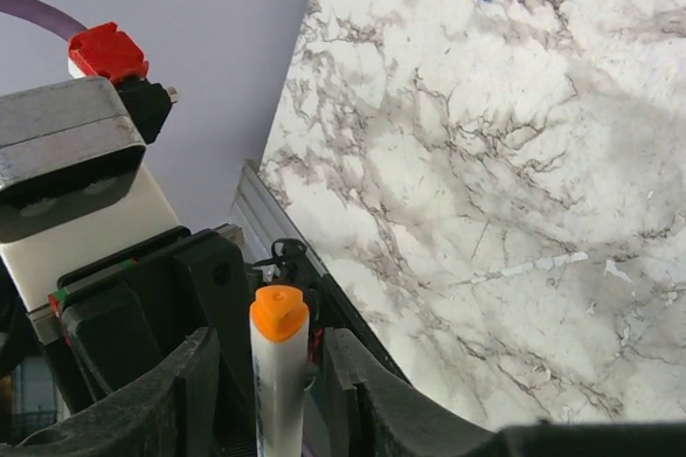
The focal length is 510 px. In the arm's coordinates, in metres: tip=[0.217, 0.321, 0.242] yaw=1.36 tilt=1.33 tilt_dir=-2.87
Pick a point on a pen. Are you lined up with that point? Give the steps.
Pen: at (279, 311)
Where the gripper would land if it went straight down: (673, 339)
Gap right in the picture ≈ 0.040 m (measured parallel to the ground, though from here the point appears left of the landing spot)
Gap up in the picture ≈ 0.003 m
Picture right, in the arm's axes = (cos(yaw), sin(yaw)) = (cos(1.36), sin(1.36)) = (0.209, 0.978)
Picture up, in the arm's axes = (-sin(yaw), cos(yaw)) = (-0.978, 0.209)
Move = gap right × picture right + gap up × picture up = 0.040 × (0.209, 0.978) + 0.003 × (-0.978, 0.209) = (0.005, 0.040) m
New position = tip + move = (0.217, 0.321) + (0.005, 0.040) = (0.222, 0.361) m
Length of the move = √(0.005² + 0.040²) = 0.040 m
Lined up (within 0.02 m)? 0.040 ≥ 0.02, so no
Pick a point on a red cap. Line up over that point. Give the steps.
Red cap: at (104, 53)
Where the gripper would land if it went straight down: (673, 339)
Gap right in the picture ≈ -0.012 m
Gap up in the picture ≈ 0.083 m
Picture right, in the arm's axes = (cos(yaw), sin(yaw)) = (cos(1.36), sin(1.36)) = (0.209, 0.978)
Picture up, in the arm's axes = (-sin(yaw), cos(yaw)) = (-0.978, 0.209)
Move = gap right × picture right + gap up × picture up = -0.012 × (0.209, 0.978) + 0.083 × (-0.978, 0.209) = (-0.084, 0.006) m
New position = tip + move = (0.217, 0.321) + (-0.084, 0.006) = (0.133, 0.327) m
Length of the move = √((-0.084)² + 0.006²) = 0.084 m
Lined up to begin with (within 0.02 m)? 0.084 ≥ 0.02, so no
